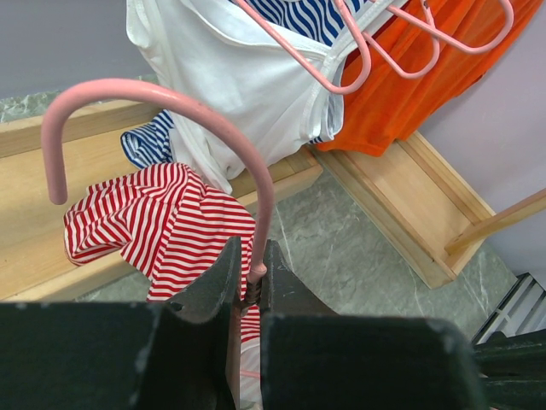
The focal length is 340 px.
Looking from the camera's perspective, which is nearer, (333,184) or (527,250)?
(333,184)

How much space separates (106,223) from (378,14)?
1.124 feet

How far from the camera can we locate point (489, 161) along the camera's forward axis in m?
0.680

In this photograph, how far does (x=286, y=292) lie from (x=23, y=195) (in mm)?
478

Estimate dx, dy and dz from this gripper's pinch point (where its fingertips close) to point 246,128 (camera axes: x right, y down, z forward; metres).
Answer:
(-0.021, -0.101, 0.206)

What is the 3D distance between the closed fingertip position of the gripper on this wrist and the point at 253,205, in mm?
356

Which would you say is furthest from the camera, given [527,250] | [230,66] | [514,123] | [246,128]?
[527,250]

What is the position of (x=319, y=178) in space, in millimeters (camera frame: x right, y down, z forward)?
(89, -55, 629)

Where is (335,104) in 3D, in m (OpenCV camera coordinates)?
(0.065, -0.105, 0.342)

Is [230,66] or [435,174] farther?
[435,174]

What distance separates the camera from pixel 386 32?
14.72 inches

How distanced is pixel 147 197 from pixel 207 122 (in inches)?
13.94

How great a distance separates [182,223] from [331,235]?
0.277m

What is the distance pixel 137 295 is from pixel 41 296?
0.107 meters

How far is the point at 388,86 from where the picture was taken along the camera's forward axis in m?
0.403

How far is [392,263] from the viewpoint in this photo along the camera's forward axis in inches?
23.24

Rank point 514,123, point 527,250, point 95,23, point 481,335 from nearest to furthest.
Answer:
point 95,23, point 481,335, point 514,123, point 527,250

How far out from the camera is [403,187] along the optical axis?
0.690m

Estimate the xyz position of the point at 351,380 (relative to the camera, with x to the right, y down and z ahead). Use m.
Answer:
(0.007, 0.015, 0.029)

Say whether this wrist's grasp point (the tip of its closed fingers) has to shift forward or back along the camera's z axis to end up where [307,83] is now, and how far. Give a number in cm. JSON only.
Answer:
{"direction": "forward", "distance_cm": 14.3}

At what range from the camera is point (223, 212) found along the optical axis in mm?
428

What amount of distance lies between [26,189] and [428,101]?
64.2cm

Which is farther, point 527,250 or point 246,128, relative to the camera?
point 527,250

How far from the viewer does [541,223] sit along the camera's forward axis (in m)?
0.648

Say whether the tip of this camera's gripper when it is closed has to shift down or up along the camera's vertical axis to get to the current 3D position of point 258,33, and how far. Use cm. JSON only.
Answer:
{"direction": "up", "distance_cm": 16.9}

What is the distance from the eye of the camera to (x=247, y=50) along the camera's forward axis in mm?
298

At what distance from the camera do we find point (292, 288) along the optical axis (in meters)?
0.089
